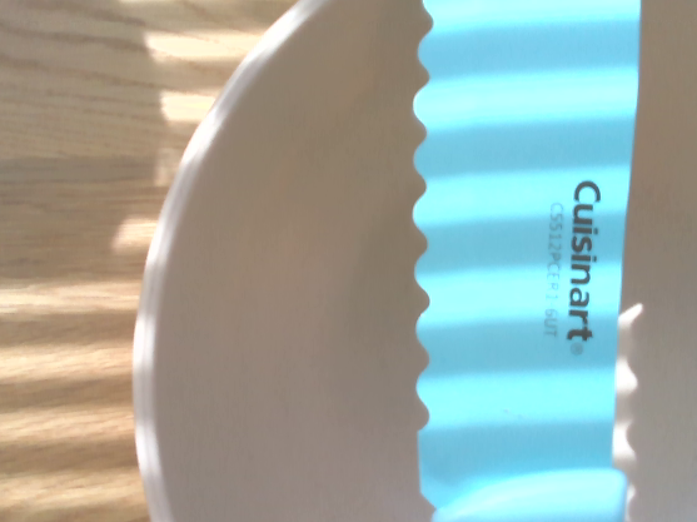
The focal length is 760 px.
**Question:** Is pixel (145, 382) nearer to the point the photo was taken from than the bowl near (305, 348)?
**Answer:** Yes.

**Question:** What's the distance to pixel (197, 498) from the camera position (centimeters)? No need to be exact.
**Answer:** 15 centimeters.

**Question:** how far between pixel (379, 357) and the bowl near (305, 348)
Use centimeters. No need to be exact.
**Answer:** 3 centimeters.

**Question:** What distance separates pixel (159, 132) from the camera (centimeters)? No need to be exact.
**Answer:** 24 centimeters.

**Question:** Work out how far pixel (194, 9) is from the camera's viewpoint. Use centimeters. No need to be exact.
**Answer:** 25 centimeters.

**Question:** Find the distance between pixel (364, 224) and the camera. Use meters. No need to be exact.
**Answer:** 0.22 meters.

